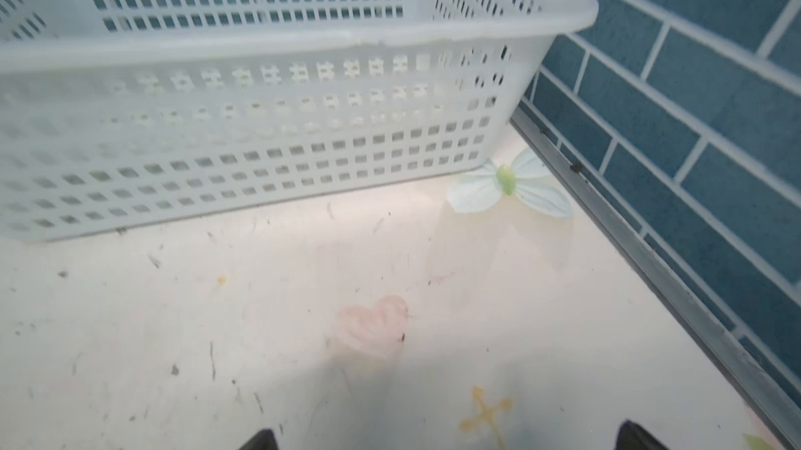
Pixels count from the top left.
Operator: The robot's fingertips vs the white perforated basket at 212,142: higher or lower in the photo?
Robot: lower
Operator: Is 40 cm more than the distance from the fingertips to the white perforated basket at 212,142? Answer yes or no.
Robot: yes
